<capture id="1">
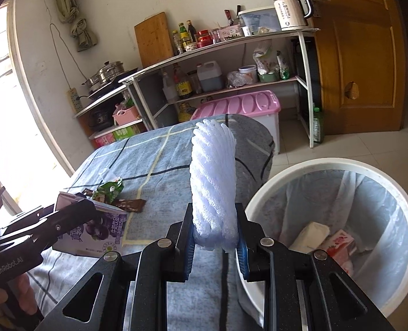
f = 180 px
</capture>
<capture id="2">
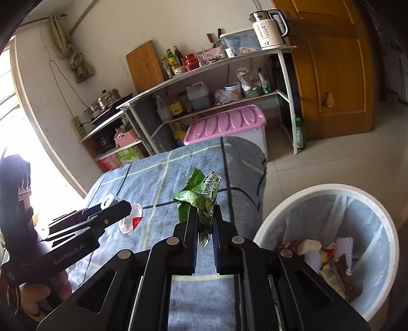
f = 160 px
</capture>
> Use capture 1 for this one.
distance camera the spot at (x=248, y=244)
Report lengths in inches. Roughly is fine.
approximately 3 in
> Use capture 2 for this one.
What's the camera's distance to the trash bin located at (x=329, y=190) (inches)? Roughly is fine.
approximately 8 in
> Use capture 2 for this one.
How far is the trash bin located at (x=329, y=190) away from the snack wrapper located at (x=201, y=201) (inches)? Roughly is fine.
approximately 9 in
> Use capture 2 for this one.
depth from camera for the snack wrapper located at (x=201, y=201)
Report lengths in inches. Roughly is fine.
approximately 5 in
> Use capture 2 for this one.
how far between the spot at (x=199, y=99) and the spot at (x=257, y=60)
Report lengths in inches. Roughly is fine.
approximately 23 in
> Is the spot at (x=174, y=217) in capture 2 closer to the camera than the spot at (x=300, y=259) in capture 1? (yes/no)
no
